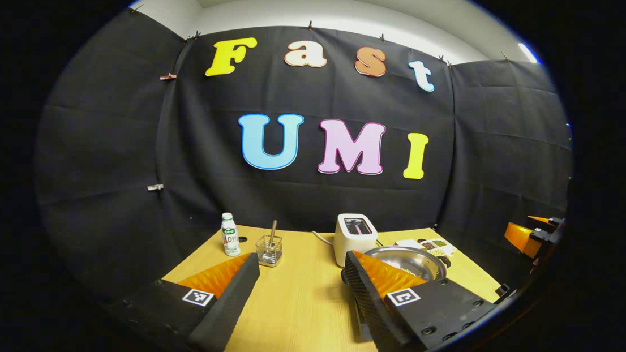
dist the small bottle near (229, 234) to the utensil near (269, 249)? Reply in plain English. From the small bottle near (229, 234) to the utensil near (269, 249) it is 15.9 cm.
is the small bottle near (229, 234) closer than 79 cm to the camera Yes
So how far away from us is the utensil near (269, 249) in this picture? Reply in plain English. The utensil near (269, 249) appears at a camera distance of 55.2 cm.
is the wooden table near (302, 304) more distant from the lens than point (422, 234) No
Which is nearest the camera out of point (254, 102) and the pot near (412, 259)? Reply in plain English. Between point (254, 102) and the pot near (412, 259), the one closer to the camera is the pot near (412, 259).
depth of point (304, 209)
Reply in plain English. Point (304, 209) has a depth from the camera of 96.1 cm.
